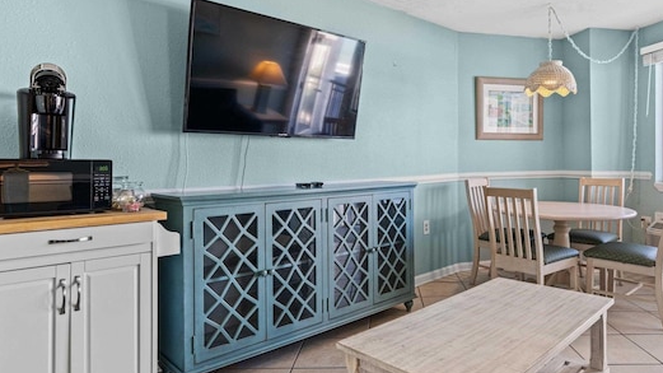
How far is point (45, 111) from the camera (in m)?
1.73
